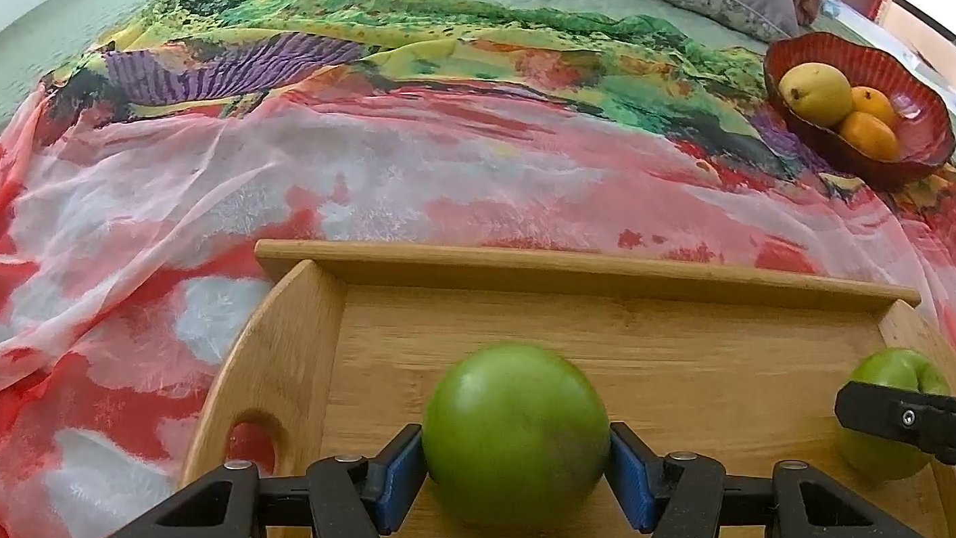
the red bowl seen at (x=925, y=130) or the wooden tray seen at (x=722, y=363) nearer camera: wooden tray
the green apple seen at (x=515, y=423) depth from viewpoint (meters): 0.121
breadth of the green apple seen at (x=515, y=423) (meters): 0.050
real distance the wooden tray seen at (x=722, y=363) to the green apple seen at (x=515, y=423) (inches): 5.1
